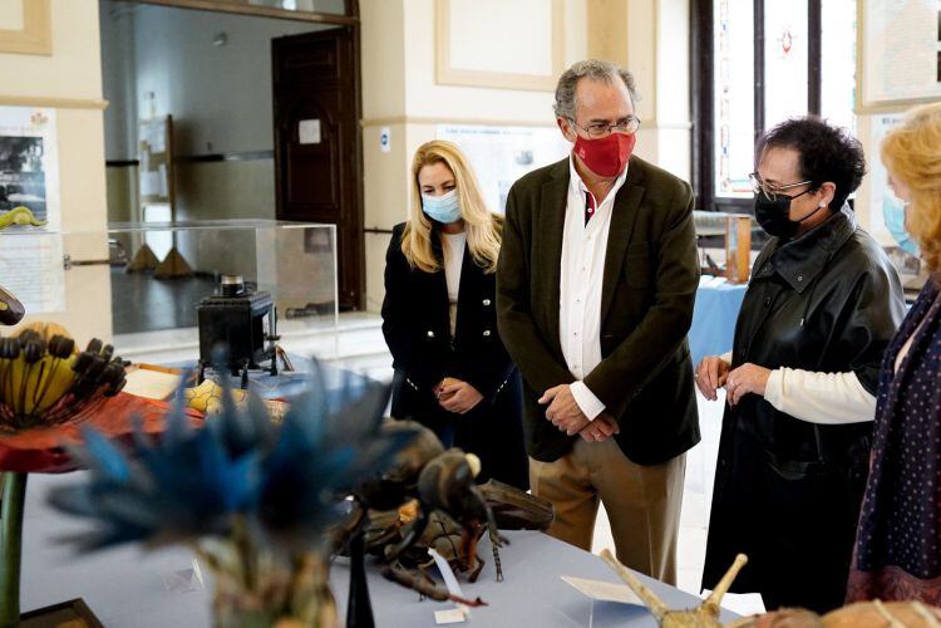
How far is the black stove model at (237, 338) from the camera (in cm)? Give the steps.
Edge pixels: (241, 277), (242, 387)
True size ≈ 34.3 cm
Size in the image = √((242 - 241)² + (387 - 277)²) = 110 px
Focal length ≈ 1130 px
Distance = focal length · true size / size in the image = 1130 · 34.3 / 110 = 352.4 cm
